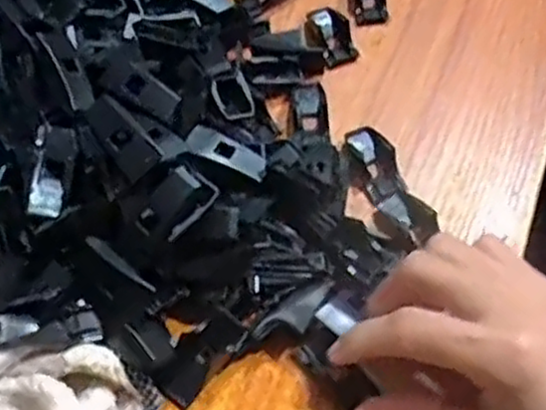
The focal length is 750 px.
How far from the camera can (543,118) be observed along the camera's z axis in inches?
14.86

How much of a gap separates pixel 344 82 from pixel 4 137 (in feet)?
0.571

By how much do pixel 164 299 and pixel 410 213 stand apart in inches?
4.73

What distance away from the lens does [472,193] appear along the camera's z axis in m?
0.357

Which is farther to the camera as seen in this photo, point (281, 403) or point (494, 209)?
point (494, 209)

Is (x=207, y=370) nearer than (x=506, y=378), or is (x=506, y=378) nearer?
(x=506, y=378)

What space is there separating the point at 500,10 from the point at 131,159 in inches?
9.43

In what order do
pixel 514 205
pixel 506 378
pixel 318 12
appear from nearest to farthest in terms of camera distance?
pixel 506 378, pixel 514 205, pixel 318 12

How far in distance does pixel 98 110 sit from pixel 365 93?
5.85 inches

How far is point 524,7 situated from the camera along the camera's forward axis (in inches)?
16.73

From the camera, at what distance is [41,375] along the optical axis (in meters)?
0.299

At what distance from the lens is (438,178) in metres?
0.363

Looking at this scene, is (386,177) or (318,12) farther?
(318,12)

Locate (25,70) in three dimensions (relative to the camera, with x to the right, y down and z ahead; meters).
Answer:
(-0.108, -0.059, 0.333)

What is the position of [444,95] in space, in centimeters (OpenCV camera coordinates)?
(9.1, -5.9, 39.4)

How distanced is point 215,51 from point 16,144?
117 millimetres

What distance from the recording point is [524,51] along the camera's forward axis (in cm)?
40.7

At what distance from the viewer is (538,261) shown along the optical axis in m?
0.820

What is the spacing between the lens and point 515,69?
399 millimetres

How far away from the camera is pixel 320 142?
1.237 ft

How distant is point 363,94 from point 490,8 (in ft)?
0.328

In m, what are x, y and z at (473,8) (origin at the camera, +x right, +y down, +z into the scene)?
(0.117, -0.114, 0.428)

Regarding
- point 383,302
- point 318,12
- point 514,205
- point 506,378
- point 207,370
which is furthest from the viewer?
point 318,12
